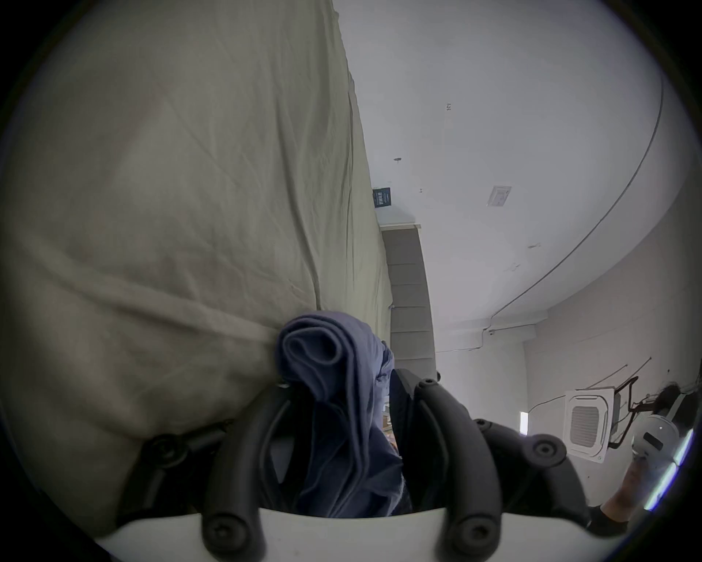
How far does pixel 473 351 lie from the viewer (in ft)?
15.370

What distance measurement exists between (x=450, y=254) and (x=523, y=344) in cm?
490.1

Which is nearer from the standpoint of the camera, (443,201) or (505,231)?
(443,201)

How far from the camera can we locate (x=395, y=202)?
1.420m

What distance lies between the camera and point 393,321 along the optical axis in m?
1.241

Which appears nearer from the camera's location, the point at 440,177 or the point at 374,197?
the point at 440,177

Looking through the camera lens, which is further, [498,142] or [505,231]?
[505,231]

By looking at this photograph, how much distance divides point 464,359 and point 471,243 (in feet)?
13.555

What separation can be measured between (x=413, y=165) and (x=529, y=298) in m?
3.855

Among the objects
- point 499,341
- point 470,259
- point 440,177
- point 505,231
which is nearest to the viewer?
point 440,177

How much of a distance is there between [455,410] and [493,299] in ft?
13.065

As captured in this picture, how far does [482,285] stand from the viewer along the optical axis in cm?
268.1

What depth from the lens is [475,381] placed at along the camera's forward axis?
4.337m

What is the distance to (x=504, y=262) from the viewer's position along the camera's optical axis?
81.27 inches

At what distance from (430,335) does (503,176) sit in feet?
3.962

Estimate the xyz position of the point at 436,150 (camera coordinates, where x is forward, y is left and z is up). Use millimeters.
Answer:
(993, -498, 767)

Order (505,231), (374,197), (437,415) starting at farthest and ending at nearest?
(505,231) > (374,197) > (437,415)

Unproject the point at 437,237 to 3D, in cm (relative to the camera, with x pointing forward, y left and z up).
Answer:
(175.6, -77.8, 40.4)

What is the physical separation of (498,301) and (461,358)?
2.170 meters

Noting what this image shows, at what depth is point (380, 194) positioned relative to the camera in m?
1.352

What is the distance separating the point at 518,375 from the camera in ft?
13.196

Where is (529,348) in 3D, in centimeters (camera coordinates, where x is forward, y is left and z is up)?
(422.1, -501.9, -186.1)

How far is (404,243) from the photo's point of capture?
1486 mm
